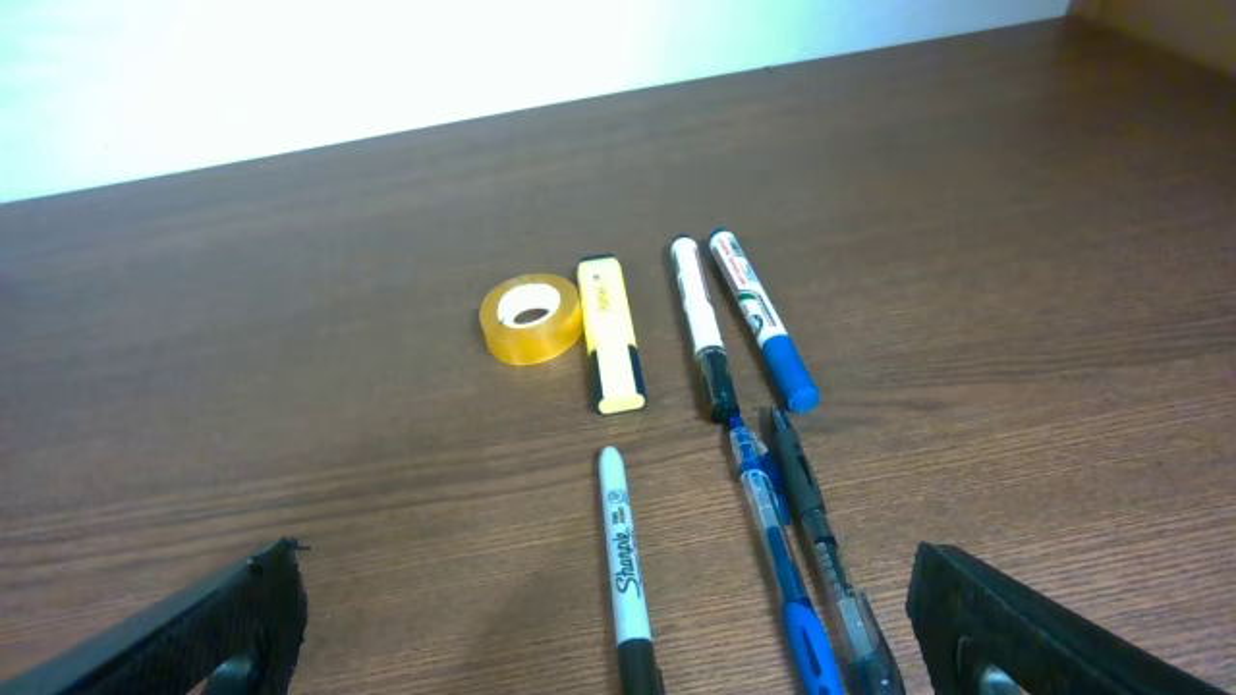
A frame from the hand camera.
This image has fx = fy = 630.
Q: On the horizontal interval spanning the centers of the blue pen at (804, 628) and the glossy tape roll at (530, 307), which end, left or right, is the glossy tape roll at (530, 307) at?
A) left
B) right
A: A)
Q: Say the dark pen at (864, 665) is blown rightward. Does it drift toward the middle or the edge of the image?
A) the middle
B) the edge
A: B)
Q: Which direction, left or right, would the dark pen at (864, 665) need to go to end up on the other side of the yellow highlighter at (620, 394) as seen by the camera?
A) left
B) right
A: A)
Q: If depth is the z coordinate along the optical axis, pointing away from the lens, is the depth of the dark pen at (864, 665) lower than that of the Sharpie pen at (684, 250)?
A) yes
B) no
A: A)
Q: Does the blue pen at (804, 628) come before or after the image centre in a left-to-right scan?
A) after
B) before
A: A)
